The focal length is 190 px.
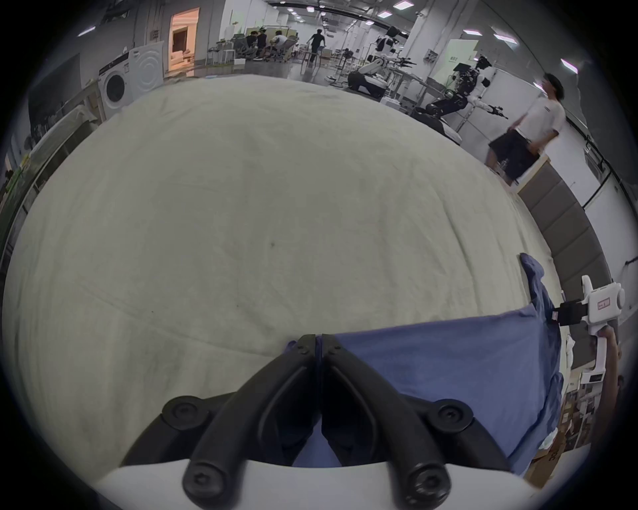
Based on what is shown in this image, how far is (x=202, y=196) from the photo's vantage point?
0.452 feet

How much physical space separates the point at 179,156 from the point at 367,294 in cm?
24.2

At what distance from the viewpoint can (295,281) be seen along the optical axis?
12.2 centimetres

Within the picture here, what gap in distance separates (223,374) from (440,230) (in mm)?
247

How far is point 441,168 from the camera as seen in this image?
0.313 metres

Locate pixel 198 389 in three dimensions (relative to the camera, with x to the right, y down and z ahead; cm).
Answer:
(-6.8, 7.6, 7.5)

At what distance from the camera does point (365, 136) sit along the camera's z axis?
0.904 ft

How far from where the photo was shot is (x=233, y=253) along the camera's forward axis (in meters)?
0.121

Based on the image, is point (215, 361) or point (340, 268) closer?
point (215, 361)

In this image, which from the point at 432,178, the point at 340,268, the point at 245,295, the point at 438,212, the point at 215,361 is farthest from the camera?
the point at 432,178

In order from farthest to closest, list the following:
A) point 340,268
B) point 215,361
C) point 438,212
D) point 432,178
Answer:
point 432,178, point 438,212, point 340,268, point 215,361

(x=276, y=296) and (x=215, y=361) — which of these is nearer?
(x=215, y=361)

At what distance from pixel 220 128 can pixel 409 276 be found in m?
0.293

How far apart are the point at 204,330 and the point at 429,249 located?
0.202 m

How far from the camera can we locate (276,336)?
0.102 meters

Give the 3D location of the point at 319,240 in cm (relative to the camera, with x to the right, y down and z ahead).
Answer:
(0.0, -1.2, 14.2)

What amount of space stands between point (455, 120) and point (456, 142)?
4.256 feet

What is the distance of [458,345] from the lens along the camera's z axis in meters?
0.127

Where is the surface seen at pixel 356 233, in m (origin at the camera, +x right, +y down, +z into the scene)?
(0.031, -0.019, 0.155)

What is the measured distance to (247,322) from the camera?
0.102m

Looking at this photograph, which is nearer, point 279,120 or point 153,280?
point 153,280

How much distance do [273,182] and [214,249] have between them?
0.271 ft

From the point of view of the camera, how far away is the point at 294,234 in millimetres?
139
